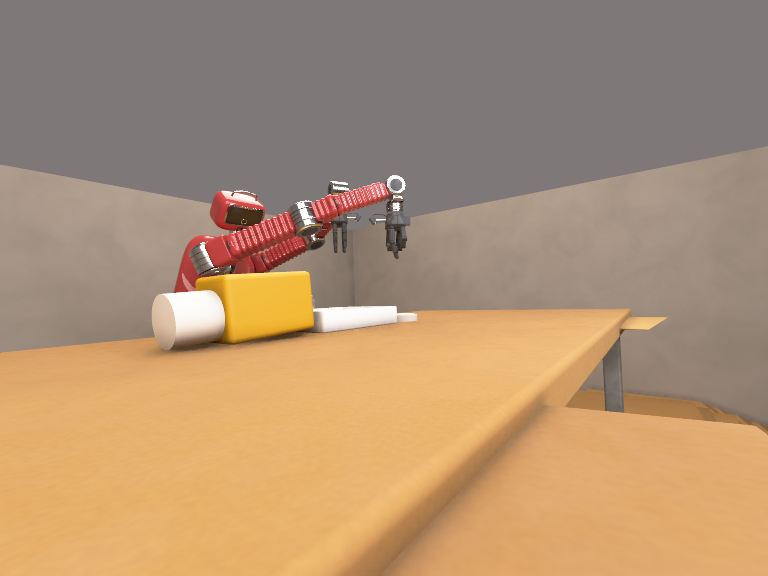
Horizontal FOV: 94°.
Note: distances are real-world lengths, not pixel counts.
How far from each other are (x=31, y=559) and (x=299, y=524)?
8.8 centimetres

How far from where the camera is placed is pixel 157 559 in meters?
0.118

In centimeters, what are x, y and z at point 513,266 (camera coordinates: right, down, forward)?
(104.4, -17.3, 286.9)

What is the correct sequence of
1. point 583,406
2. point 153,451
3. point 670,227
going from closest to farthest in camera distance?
point 153,451 → point 583,406 → point 670,227

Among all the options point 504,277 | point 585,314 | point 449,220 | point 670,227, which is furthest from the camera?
point 449,220

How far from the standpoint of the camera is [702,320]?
217.6 cm

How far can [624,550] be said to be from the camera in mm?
143

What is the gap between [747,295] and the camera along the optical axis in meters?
2.057

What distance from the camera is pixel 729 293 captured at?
210.3 centimetres

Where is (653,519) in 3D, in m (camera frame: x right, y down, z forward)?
(0.122, 0.105, 0.161)

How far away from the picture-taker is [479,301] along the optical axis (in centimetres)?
304.4

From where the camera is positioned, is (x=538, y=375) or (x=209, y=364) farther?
(x=209, y=364)

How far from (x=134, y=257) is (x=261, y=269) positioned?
1.247 m

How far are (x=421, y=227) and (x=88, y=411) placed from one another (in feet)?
10.612

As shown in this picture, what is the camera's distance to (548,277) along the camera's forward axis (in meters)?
2.709

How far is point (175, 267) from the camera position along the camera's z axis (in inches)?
98.91

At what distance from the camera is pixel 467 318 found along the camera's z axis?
1.229 meters

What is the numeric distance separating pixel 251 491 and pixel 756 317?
288.5 cm

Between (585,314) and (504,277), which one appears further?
(504,277)

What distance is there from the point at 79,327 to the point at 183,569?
261.7 centimetres

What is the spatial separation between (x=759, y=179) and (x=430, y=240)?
2.154 metres

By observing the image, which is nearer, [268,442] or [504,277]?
[268,442]

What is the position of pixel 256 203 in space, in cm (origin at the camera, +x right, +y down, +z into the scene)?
(-51.1, -33.9, 142.6)
